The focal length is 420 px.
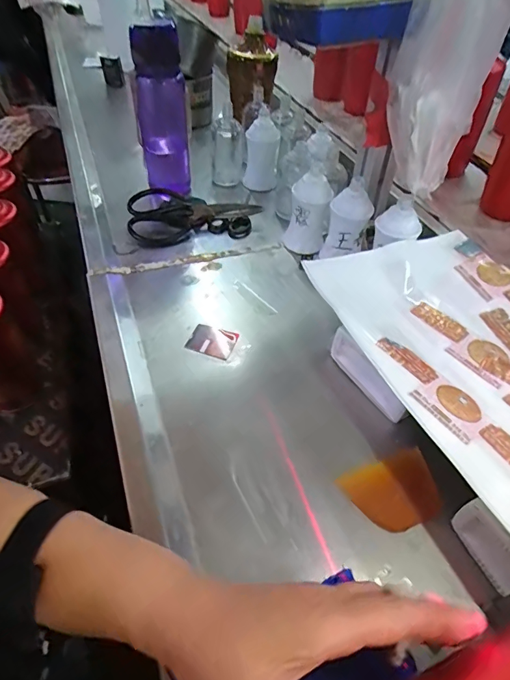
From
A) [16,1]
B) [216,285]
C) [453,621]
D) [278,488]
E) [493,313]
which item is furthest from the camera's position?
[16,1]

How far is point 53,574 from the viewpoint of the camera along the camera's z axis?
0.751 feet

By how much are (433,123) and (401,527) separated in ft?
1.21

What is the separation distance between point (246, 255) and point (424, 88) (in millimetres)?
291

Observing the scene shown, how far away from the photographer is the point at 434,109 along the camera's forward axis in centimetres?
39.7

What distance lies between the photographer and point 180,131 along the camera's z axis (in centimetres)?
62.9

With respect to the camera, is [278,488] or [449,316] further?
[449,316]

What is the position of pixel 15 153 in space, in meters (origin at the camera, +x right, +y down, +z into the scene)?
(-0.631, -0.492, 1.115)

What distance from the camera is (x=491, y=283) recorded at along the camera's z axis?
0.48 metres

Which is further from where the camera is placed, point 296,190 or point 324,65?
point 324,65

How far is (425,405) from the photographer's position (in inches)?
14.01

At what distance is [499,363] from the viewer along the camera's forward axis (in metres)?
0.42

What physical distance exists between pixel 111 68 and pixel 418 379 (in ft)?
3.02

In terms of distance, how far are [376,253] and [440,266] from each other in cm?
7.8

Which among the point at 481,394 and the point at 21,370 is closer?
the point at 481,394

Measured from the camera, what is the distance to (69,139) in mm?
753

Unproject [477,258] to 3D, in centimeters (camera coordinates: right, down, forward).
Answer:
(27.0, -9.9, 51.3)

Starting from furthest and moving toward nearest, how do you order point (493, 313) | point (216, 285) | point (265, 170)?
point (265, 170) → point (216, 285) → point (493, 313)

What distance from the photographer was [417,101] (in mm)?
402

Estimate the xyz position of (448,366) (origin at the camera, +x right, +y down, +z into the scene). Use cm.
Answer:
(18.5, 2.6, 40.4)

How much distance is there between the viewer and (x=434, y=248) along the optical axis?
0.52 meters

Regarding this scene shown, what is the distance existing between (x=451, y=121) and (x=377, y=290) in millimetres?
177

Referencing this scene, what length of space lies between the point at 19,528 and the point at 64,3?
165.5cm
